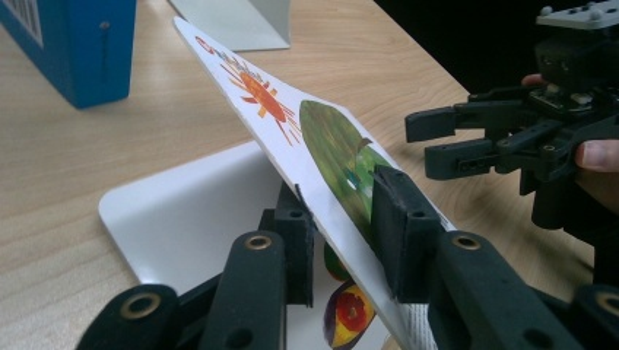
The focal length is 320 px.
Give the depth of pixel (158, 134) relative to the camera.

17.6 cm

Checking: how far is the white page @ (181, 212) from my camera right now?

15.6 cm

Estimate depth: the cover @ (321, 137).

17.0 cm

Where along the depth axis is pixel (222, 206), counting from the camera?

16.9 cm

